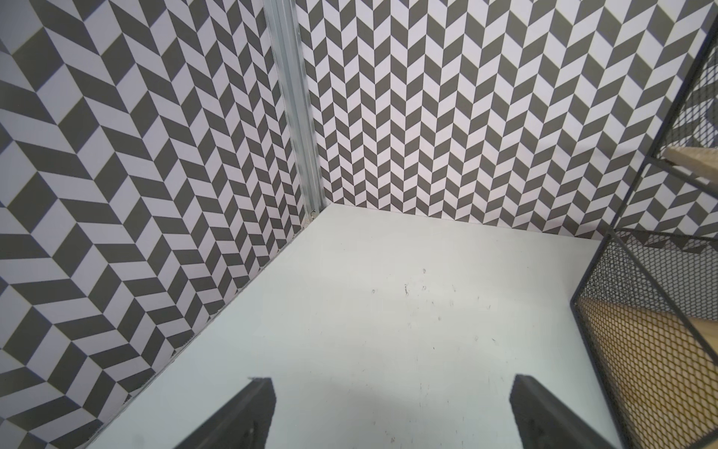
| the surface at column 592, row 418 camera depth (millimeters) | 204 |
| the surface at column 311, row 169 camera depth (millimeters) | 502 |
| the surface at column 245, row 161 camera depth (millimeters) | 376 |
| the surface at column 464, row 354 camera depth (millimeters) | 249 |
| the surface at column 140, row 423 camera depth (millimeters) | 215 |
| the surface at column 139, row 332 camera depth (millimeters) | 271 |
